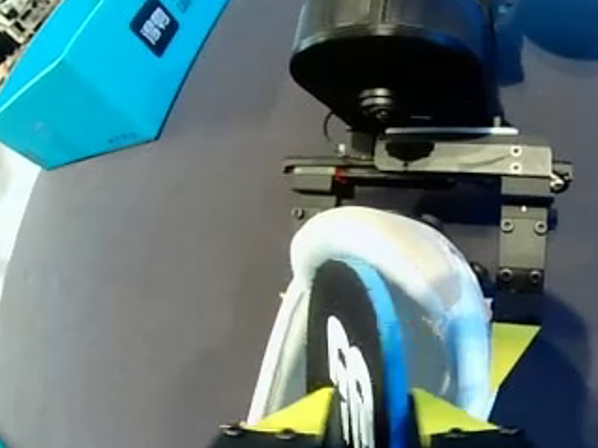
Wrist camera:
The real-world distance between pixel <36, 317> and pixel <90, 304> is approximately 5 inches.
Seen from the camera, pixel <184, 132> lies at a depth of 15 inches.
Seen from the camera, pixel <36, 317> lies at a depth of 16 inches.
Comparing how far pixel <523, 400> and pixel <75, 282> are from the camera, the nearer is pixel <523, 400>.
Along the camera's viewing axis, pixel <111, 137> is 16 inches out.
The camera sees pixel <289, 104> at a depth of 13 inches.
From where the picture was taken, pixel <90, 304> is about 14 inches away.
